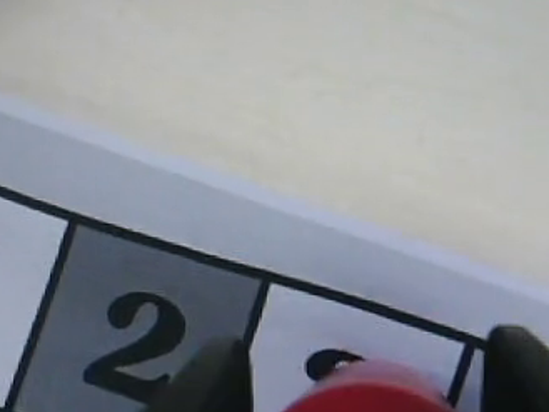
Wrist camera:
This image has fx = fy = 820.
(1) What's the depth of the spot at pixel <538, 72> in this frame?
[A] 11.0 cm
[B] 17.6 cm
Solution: [B]
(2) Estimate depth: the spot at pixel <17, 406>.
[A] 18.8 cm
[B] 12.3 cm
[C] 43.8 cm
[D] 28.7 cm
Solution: [A]
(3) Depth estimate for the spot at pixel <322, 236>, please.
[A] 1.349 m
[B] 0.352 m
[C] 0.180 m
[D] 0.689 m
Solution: [C]
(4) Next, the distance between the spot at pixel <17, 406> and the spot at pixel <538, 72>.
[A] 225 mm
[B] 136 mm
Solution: [B]
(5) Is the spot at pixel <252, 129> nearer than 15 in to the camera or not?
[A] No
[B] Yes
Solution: [B]
